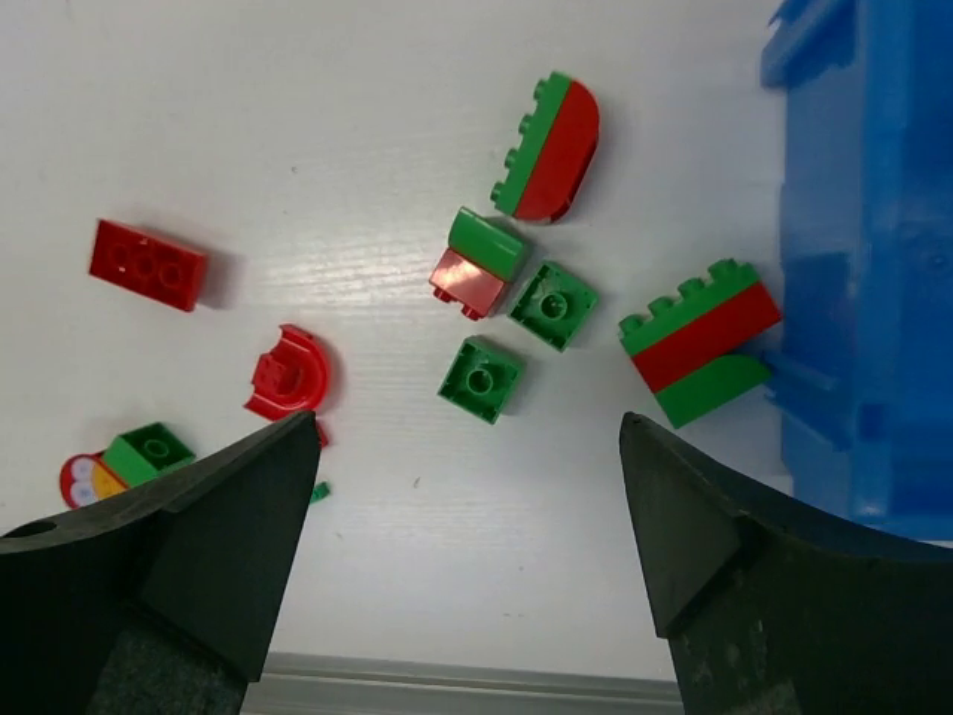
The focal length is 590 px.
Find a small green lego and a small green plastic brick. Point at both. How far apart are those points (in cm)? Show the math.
Small green lego: pixel (484, 245), depth ≈ 25.3 cm
Small green plastic brick: pixel (554, 306), depth ≈ 27.8 cm
Gap in the image plane ≈ 4.1 cm
Depth gap = 27.8 - 25.3 = 2.5 cm
Straight-line distance = √(gap in the image plane² + depth gap²) = √(4.1² + 2.5²) = 4.8 cm
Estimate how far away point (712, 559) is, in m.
0.088
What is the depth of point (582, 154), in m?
0.252
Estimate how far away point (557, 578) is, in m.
0.312
